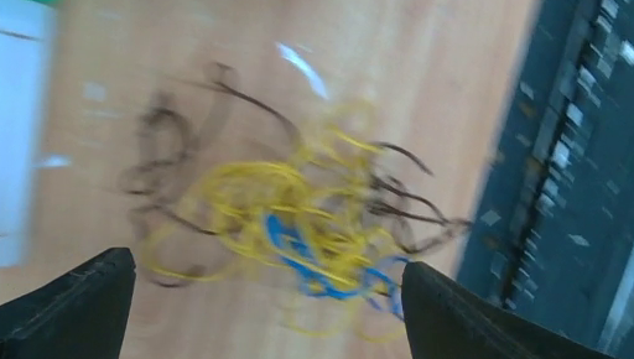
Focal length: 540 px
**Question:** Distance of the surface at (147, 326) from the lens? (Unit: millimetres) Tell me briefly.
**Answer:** The distance between the lens and the surface at (147, 326) is 283 mm.

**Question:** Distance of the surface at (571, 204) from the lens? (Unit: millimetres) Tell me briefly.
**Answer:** The distance between the lens and the surface at (571, 204) is 314 mm.

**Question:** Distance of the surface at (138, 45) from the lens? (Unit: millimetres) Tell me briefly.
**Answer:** The distance between the lens and the surface at (138, 45) is 260 mm.

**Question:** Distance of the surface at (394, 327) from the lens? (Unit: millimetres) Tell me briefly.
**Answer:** The distance between the lens and the surface at (394, 327) is 307 mm.

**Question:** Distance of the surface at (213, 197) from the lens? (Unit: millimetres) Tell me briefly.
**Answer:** The distance between the lens and the surface at (213, 197) is 278 mm.

